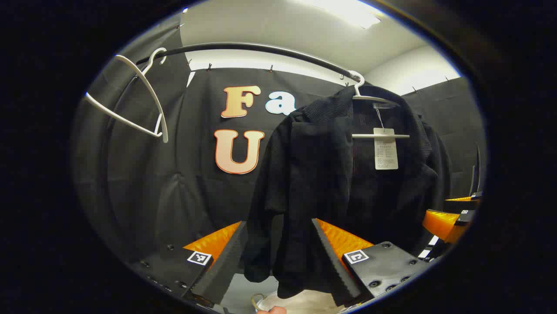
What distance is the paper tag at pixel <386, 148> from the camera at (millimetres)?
192

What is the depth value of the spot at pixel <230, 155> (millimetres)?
729

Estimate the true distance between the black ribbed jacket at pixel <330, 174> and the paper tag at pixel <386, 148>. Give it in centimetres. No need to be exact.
12

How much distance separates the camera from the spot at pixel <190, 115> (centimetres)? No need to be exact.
69

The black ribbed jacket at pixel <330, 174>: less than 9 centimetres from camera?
no

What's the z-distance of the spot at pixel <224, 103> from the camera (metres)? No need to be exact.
0.73

